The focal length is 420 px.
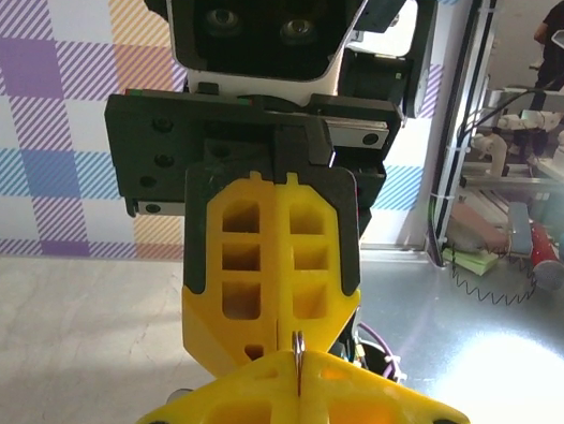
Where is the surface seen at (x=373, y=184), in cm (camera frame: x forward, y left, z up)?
(17.2, -3.8, 1.1)

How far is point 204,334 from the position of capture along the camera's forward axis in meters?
0.111

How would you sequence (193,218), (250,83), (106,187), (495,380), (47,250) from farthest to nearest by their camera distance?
1. (47,250)
2. (106,187)
3. (495,380)
4. (250,83)
5. (193,218)

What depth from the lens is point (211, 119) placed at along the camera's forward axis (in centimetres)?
13.3

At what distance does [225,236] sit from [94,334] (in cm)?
52.7

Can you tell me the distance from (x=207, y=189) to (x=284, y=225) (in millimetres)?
24

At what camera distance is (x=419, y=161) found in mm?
739

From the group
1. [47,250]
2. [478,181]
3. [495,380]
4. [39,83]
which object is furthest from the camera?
[478,181]

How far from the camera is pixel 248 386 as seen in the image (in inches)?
2.93

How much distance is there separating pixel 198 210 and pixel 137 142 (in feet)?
0.119

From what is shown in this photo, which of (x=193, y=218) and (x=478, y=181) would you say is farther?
(x=478, y=181)

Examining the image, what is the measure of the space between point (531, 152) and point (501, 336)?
802 millimetres

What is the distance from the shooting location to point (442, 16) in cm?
63.8

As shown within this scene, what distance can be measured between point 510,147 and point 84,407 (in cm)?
118.3

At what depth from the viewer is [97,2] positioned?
63.1cm

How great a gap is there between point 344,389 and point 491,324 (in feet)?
2.087

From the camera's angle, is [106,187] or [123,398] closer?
[123,398]

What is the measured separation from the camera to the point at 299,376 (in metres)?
0.078

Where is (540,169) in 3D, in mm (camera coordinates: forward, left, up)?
(1194, -753, 125)

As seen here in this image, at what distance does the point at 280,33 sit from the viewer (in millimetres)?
115

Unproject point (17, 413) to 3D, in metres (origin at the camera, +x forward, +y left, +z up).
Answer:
(0.451, 0.282, -0.215)

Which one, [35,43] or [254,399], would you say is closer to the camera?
[254,399]

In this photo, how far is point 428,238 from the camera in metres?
0.784
